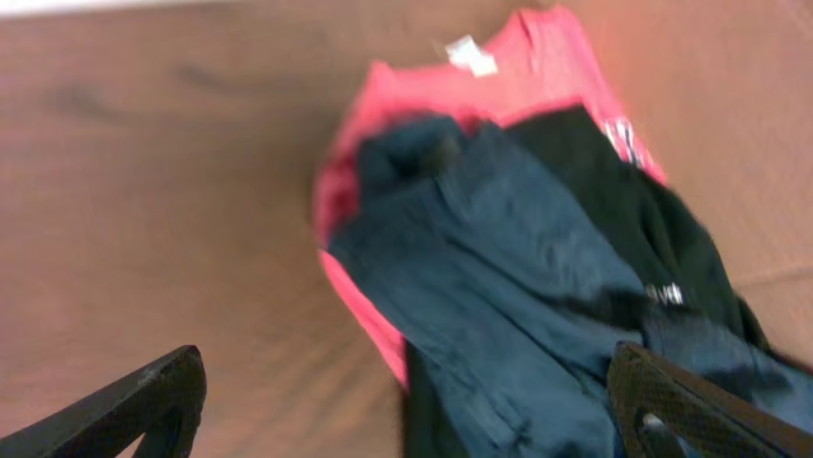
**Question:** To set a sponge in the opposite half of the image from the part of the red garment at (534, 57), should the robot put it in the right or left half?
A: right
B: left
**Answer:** B

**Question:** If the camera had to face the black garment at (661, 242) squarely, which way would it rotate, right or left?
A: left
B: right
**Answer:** B

